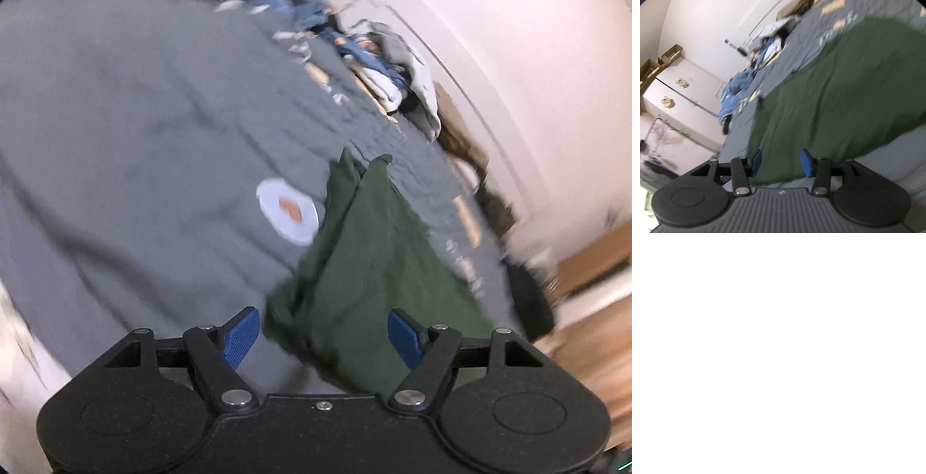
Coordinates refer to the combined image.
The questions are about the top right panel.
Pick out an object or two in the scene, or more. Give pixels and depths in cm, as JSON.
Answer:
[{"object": "green garment", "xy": [845, 100], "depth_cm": 18.9}]

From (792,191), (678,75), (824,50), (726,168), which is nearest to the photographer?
(792,191)

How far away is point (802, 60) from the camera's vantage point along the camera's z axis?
0.438 meters

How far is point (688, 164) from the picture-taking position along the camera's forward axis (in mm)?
1775

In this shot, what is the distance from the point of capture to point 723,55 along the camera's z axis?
195.1cm

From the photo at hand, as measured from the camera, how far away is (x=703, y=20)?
1.374 m

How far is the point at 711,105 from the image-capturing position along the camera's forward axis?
2028 millimetres

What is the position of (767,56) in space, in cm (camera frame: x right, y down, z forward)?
(-10.6, -46.7, 90.1)

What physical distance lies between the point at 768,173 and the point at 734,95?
92.9 centimetres

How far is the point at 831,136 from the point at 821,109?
0.057 metres

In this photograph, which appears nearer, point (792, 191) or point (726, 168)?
point (792, 191)

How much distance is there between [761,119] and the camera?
38.6 cm

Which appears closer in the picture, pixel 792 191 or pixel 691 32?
pixel 792 191

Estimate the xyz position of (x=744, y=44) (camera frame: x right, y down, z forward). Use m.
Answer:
(-0.587, -1.181, 1.767)

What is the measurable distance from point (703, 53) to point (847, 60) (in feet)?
8.281

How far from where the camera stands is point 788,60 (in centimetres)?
56.4

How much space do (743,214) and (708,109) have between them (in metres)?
2.272

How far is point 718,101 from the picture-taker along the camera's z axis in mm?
2161
